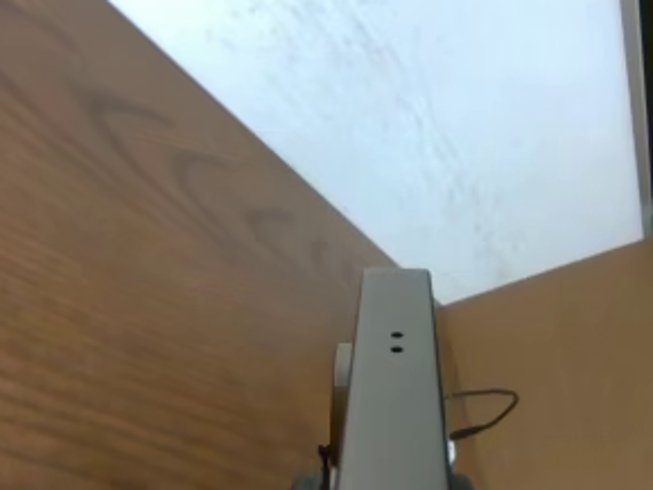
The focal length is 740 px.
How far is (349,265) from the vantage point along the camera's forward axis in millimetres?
870

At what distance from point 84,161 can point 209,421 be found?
17.9 centimetres

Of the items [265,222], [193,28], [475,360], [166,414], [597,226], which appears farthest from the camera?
[475,360]

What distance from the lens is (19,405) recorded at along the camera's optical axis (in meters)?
0.346

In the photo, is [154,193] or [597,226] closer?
[154,193]

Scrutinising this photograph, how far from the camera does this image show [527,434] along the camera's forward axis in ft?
3.608

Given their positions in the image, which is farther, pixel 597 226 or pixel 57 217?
pixel 597 226

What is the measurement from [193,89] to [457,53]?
9.19 inches

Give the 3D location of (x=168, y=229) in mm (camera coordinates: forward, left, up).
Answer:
(516, 106, 11)

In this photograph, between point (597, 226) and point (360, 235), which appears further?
point (597, 226)

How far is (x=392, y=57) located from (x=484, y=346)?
26.16 inches

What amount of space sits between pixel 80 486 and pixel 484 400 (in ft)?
2.920

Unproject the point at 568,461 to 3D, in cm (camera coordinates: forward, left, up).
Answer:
(105.9, -36.1, -32.4)

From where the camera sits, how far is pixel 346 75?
0.659 metres

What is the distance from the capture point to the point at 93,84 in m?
0.489

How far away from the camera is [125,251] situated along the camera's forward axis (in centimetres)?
46.0

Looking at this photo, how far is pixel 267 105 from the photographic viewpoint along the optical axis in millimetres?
680

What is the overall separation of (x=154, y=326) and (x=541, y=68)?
44.7cm

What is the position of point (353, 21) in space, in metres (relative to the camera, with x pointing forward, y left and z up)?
(0.598, -0.023, 0.181)

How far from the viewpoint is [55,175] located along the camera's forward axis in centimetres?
42.2

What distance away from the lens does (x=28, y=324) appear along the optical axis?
0.366 meters

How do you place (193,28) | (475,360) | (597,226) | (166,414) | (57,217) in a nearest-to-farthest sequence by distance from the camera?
(57,217)
(166,414)
(193,28)
(597,226)
(475,360)

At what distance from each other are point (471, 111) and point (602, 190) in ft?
1.022
